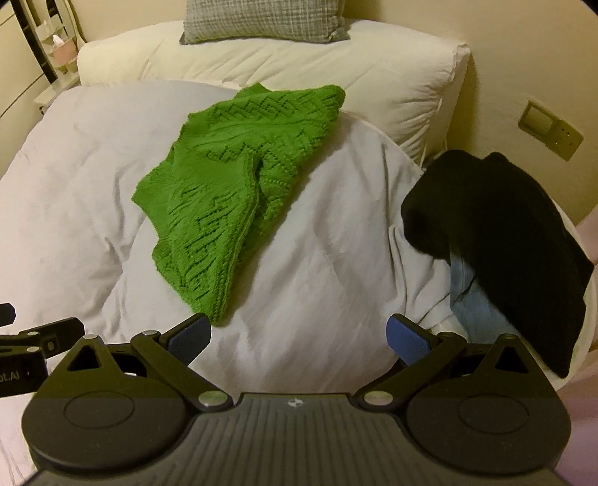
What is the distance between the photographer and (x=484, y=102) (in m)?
0.434

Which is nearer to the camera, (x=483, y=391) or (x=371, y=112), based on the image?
(x=483, y=391)

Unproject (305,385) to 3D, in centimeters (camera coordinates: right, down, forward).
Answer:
(1.0, 17.5, 34.1)

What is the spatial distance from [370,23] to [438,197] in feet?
1.334

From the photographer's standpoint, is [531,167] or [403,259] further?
[531,167]

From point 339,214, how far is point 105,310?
0.422 meters

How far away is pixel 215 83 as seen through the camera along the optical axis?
1.697ft

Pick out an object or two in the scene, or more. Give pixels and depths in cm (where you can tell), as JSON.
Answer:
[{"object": "light blue garment", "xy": [471, 299], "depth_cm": 33.8}, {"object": "black garment", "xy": [504, 231], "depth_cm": 31.0}, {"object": "wall switch plate", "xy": [549, 129]}]

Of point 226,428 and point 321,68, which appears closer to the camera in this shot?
point 226,428

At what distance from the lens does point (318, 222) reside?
36.2 centimetres

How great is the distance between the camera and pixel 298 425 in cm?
4.9

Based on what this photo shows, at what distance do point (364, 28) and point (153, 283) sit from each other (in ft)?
1.972

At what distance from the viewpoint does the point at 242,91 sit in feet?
1.528

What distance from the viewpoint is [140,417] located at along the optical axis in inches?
1.76

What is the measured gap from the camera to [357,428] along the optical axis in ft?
0.155

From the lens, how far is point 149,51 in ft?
1.863

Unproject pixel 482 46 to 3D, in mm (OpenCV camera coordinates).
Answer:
(361, -404, 341)

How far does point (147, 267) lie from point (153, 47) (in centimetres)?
65.7
